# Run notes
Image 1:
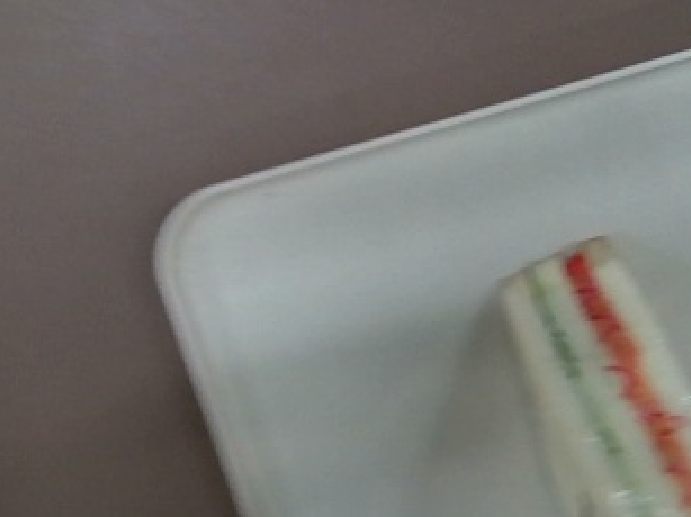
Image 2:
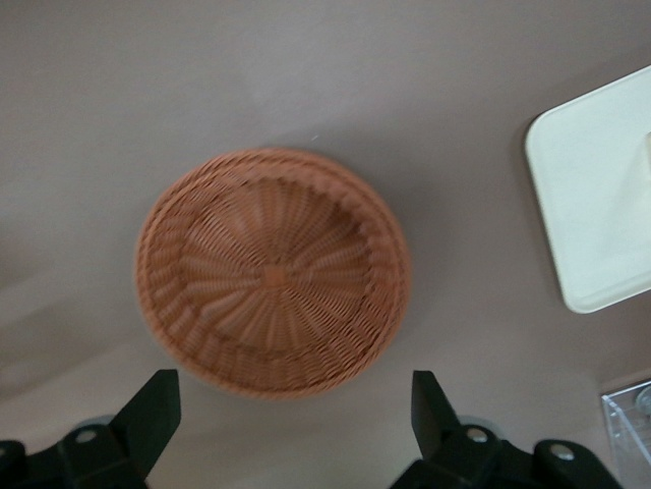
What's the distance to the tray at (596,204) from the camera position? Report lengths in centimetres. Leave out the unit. 46.4
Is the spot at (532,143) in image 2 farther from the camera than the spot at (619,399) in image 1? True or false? True
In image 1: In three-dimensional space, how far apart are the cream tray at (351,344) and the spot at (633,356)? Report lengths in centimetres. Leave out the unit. 11.6
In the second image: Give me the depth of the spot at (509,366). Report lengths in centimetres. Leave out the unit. 53.8
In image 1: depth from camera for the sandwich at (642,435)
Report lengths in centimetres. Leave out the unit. 32.0
